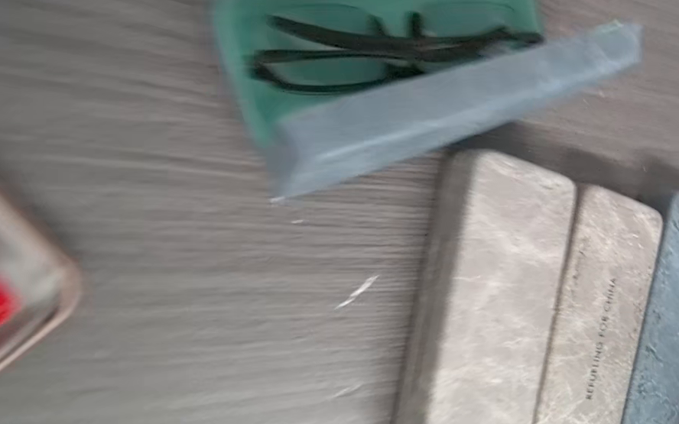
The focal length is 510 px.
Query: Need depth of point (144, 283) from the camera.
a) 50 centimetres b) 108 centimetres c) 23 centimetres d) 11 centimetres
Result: c)
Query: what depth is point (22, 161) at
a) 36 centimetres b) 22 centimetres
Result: b)
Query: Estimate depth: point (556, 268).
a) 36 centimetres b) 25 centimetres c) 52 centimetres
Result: b)
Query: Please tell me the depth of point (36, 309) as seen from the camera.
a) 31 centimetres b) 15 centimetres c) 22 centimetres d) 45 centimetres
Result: c)
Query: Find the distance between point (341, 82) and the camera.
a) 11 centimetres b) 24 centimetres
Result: b)
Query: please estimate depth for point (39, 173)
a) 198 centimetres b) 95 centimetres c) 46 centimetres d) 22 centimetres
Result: d)
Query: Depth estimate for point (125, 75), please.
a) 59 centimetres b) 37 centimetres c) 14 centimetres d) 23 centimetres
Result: d)
